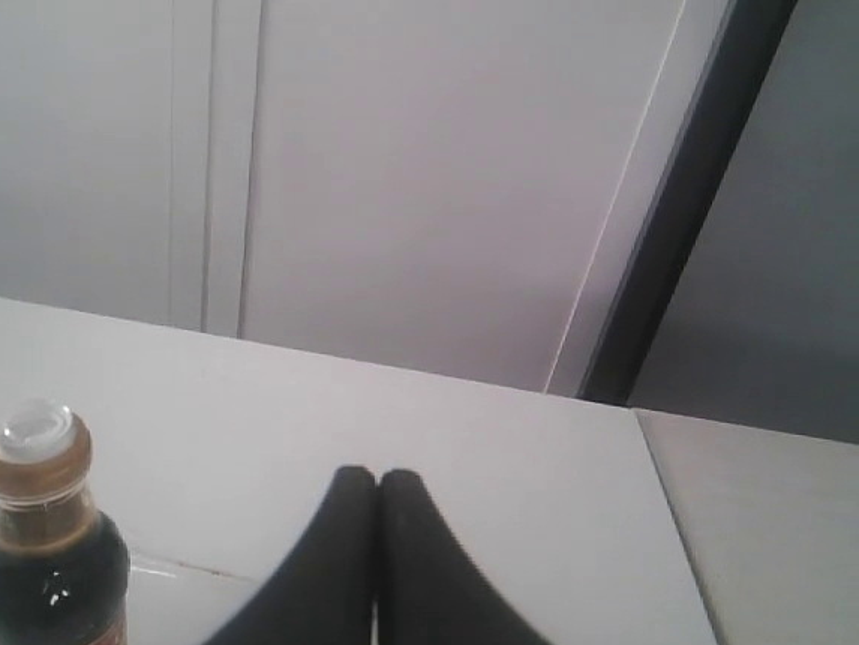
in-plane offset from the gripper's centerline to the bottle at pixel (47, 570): left: 13 cm; down: 12 cm
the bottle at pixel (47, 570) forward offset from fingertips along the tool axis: 15 cm
